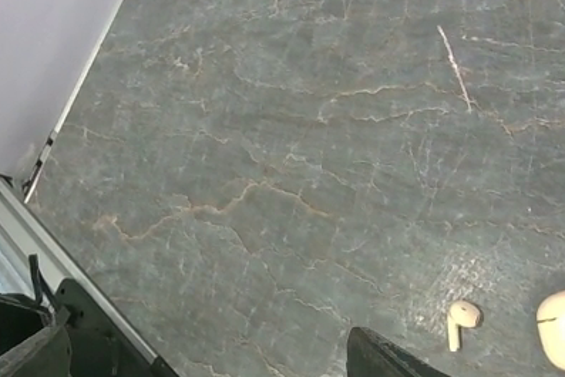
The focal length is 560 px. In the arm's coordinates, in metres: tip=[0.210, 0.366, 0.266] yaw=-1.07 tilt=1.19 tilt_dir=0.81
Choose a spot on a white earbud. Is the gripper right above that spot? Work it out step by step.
White earbud: at (466, 316)
Going straight down, the gripper lands at: (455, 363)
Error right in the picture ≈ 0.011 m
Error up in the picture ≈ 0.027 m
Picture right, in the arm's axes = (cos(yaw), sin(yaw)) = (cos(-1.07), sin(-1.07)) = (0.480, -0.877)
Picture up, in the arm's axes = (-sin(yaw), cos(yaw)) = (0.877, 0.480)
Move = error right × picture right + error up × picture up = 0.011 × (0.480, -0.877) + 0.027 × (0.877, 0.480) = (0.029, 0.003) m
New position = tip + move = (0.210, 0.366) + (0.029, 0.003) = (0.239, 0.369) m
Length of the move = √(0.029² + 0.003²) = 0.029 m
Lined up (within 0.02 m)? 0.029 ≥ 0.02, so no
